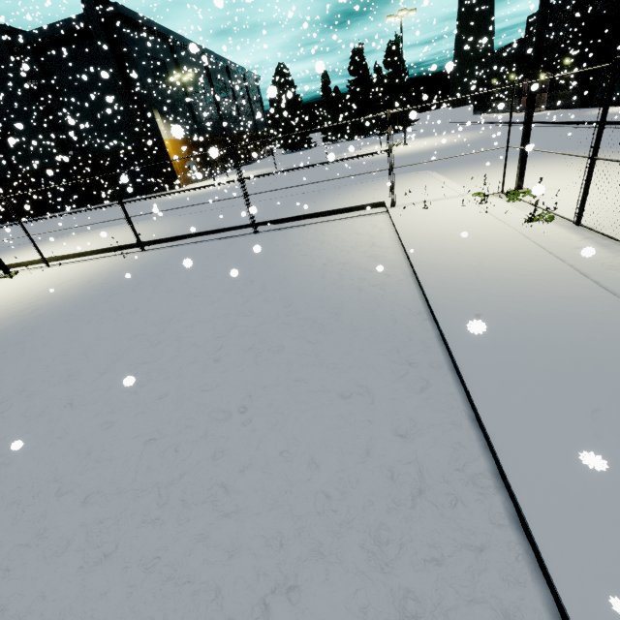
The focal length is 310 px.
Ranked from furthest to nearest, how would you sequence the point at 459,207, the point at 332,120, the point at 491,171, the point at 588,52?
the point at 332,120, the point at 588,52, the point at 491,171, the point at 459,207

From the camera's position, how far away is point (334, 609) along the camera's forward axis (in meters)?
2.26

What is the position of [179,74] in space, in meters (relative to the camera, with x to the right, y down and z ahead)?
(-12.41, -22.46, 29.52)

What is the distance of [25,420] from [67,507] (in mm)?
2304

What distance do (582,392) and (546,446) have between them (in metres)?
0.86

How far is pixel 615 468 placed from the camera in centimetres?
257

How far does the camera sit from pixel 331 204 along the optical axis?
13.2 m

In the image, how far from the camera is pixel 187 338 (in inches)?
238

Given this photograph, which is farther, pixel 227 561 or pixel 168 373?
pixel 168 373

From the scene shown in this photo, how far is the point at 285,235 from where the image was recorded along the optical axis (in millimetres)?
11008

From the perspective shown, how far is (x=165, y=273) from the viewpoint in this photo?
9859 millimetres

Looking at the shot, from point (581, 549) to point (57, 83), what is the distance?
47.6m

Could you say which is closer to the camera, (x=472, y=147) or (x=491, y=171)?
(x=491, y=171)

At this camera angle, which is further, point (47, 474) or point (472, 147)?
point (472, 147)

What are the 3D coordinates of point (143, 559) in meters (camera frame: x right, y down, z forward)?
(-1.49, 2.24, 2.78)

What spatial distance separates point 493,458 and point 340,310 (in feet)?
11.3

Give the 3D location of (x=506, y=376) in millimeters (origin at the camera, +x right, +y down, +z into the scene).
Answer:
(2277, 770, 3598)

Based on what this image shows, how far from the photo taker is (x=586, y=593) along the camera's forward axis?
1984mm

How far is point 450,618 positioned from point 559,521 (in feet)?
3.52

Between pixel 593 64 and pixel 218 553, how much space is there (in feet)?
143

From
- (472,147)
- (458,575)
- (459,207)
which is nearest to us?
(458,575)

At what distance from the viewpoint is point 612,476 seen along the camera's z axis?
8.27 ft

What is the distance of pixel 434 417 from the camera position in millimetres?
3480
